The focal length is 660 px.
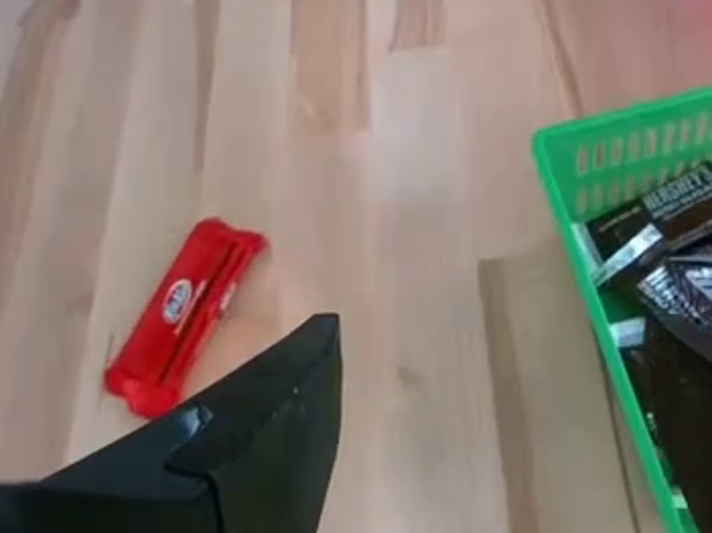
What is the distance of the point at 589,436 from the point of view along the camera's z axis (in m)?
0.242

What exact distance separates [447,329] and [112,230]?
17.3 centimetres

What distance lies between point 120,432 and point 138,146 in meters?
0.148

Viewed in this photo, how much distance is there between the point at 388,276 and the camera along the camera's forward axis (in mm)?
291

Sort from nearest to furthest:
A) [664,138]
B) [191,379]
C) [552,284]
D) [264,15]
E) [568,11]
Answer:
[664,138]
[552,284]
[191,379]
[568,11]
[264,15]

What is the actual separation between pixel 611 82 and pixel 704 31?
58mm

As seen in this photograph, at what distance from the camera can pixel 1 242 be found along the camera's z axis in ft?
1.151

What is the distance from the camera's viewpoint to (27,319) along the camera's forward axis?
327 millimetres

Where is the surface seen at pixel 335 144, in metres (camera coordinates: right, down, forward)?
(-0.009, -0.060, 0.329)

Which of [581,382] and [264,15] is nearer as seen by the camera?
[581,382]

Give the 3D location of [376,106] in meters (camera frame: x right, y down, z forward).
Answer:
(0.011, -0.081, 0.333)

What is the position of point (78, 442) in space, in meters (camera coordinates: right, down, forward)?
(-0.113, 0.072, 0.293)

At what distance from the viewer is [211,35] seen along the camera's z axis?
1.256ft

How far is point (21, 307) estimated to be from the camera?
331 millimetres

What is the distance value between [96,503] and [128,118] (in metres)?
0.353

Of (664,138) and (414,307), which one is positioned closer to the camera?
(664,138)

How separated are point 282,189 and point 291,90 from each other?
0.202 feet

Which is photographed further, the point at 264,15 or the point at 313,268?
the point at 264,15

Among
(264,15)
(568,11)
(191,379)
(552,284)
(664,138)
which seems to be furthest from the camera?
(264,15)

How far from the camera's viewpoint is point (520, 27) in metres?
0.334

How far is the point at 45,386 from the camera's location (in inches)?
12.16

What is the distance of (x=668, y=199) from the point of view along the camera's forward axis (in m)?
0.251

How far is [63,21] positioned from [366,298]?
273 millimetres
